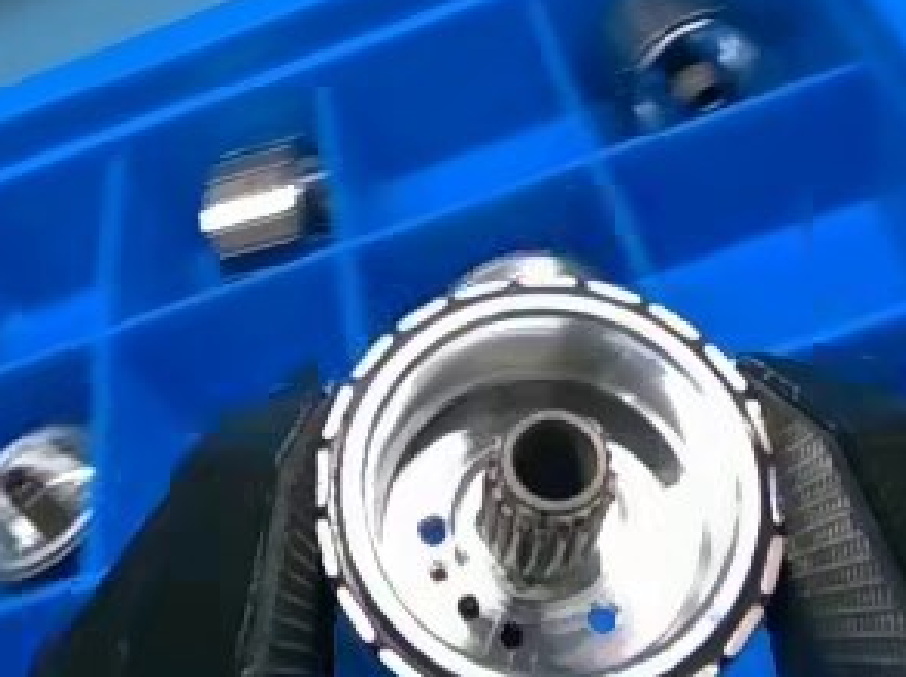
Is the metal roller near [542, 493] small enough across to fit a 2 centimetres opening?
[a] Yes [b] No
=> [b] No
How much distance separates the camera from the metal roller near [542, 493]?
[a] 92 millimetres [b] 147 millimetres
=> [a] 92 millimetres
